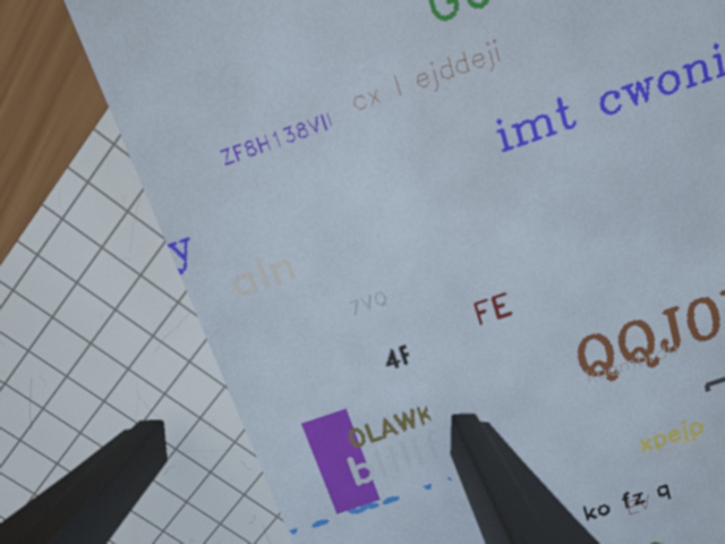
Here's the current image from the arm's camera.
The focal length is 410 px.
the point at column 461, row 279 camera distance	10.9 centimeters
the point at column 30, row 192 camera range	10.3 centimeters
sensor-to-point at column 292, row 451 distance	11.5 centimeters
